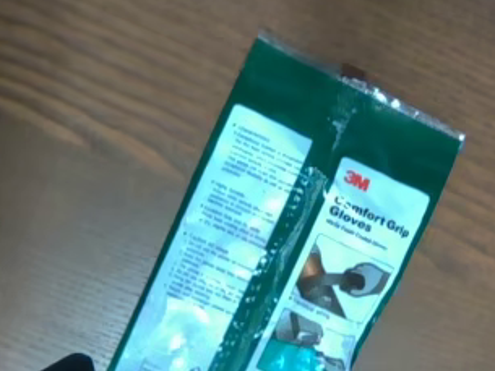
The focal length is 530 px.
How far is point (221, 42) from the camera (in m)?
0.312
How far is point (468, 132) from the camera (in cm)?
32.6
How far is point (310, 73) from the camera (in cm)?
31.2
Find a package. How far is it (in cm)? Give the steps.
Position in the image: (322, 172)
Endpoints: (162, 256), (360, 346)
Size in pixels = sqrt((360 - 162)^2 + (346 - 256)^2) = 217 px
Physical size ≈ 12.8 cm
Distance = focal length * physical size / size in pixels = 530 * 12.8 / 217 = 31.3 cm
